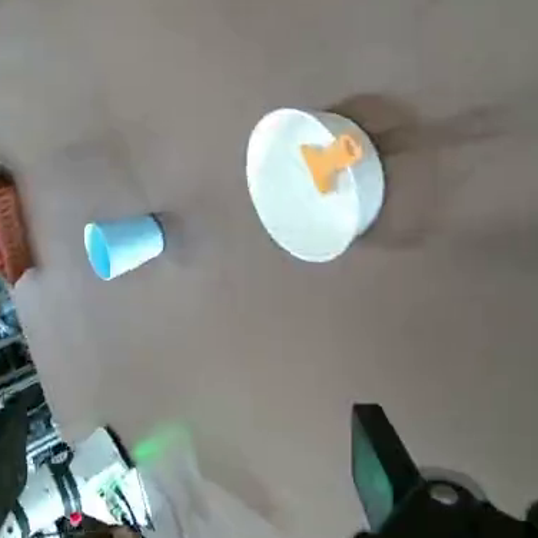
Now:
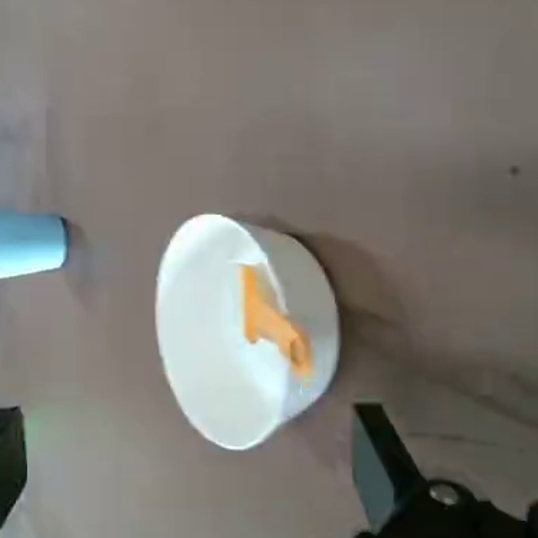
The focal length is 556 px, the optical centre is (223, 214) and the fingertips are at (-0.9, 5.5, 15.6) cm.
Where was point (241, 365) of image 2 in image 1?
[320, 212]
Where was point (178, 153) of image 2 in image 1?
[227, 105]
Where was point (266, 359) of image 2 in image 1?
[339, 203]
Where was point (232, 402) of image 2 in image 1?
[319, 232]
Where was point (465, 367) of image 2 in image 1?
[458, 124]
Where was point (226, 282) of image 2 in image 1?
[293, 163]
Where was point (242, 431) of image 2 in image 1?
[334, 242]
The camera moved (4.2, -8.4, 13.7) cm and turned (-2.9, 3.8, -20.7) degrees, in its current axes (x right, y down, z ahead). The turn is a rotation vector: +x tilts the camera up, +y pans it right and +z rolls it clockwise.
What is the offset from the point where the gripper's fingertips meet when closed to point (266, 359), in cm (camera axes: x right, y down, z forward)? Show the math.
In image 1: (339, 203)
Lens distortion: small
Corrected for the turn = (339, 203) rotated by (2.9, -3.8, 20.7) degrees = (303, 210)
Shift in y = 210 - 359 = -149 px
Pixels from centre = 210 - 214 = -4 px
Depth = (focal length * move down - pixels from centre * move ahead) / shift = (556 * (-8.4) - (-4) * 13.7) / (-149) = (-4670.4 - (-54.8)) / (-149) = -4615.6 / (-149) = 31.0 cm
Right of the camera = (x - centre x) * depth / focal length = (266 - 223) * 31.0 / 556 = 2.4 cm
Down from the camera = (y - centre y) * depth / focal length = (359 - 214) * 31.0 / 556 = 8.1 cm
From the fingertips = (right, down, depth) - fingertips = (2.4, 8.1, 31.0) - (-0.9, 5.5, 15.6) = (3.3, 2.6, 15.4) cm
Between the fingers? no
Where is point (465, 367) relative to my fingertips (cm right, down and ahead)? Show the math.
In image 1: (458, 124)
Lens distortion: small
Corrected for the turn = (458, 124) rotated by (2.9, -3.8, 20.7) degrees = (439, 179)
Shift in y = 179 - 367 = -188 px
Pixels from centre = 179 - 214 = -35 px
Depth = (focal length * move down - pixels from centre * move ahead) / shift = (556 * (-8.4) - (-35) * 13.7) / (-188) = (-4670.4 - (-479.5)) / (-188) = -4190.9 / (-188) = 22.3 cm
Right of the camera = (x - centre x) * depth / focal length = (465 - 223) * 22.3 / 556 = 9.7 cm
Down from the camera = (y - centre y) * depth / focal length = (367 - 214) * 22.3 / 556 = 6.1 cm
From the fingertips = (right, down, depth) - fingertips = (9.7, 6.1, 22.3) - (-0.9, 5.5, 15.6) = (10.6, 0.6, 6.7) cm
Between the fingers? no
